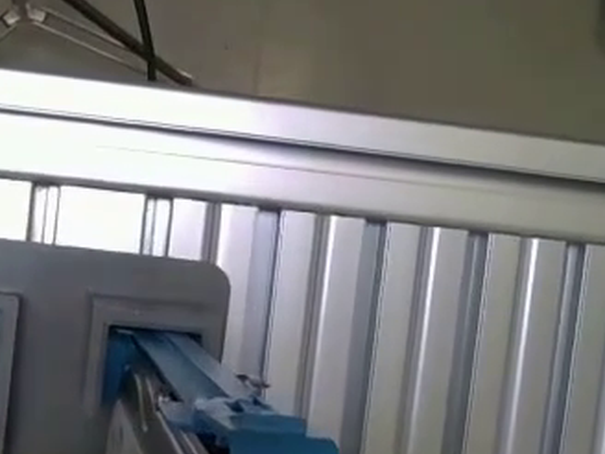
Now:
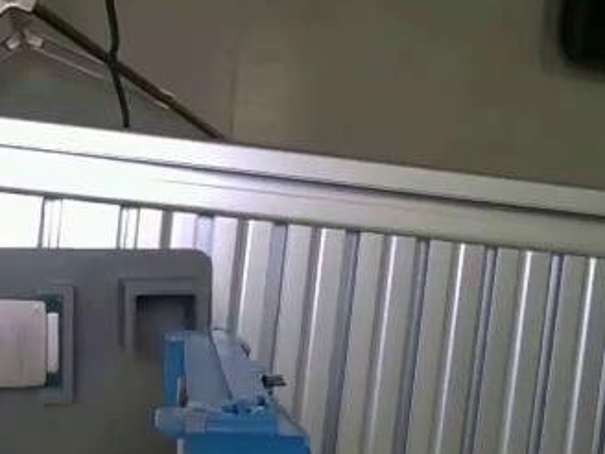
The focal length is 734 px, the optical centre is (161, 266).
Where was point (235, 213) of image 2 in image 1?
[306, 206]
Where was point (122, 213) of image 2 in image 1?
[145, 205]
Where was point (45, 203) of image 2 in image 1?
[35, 192]
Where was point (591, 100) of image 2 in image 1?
out of view
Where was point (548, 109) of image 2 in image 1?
out of view
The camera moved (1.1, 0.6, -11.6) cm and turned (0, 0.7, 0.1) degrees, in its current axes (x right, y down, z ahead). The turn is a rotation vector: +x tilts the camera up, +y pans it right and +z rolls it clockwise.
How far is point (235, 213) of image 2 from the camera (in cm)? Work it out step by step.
Same point in image 1: (306, 206)
Lens distortion: small
Corrected for the turn = (306, 206) rotated by (0, -0.7, -0.1) degrees = (297, 206)
Parallax in x = 297 - 235 = 62 px
Pixels from centre = 297 - 161 = 136 px
Depth = (focal length * move right - pixels from centre * move ahead) / parallax = (734 * 1.1 - 136 * (-11.6)) / 62 = (807.4 - (-1577.6)) / 62 = 2385 / 62 = 38.5 cm
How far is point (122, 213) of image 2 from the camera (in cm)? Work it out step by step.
Same point in image 1: (145, 205)
Lens distortion: small
Corrected for the turn = (145, 205) rotated by (0, -0.7, -0.1) degrees = (136, 205)
Parallax in x = 136 - 122 = 14 px
Pixels from centre = 136 - 161 = -25 px
Depth = (focal length * move right - pixels from centre * move ahead) / parallax = (734 * 1.1 - (-25) * (-11.6)) / 14 = (807.4 - 290) / 14 = 517.4 / 14 = 37.0 cm
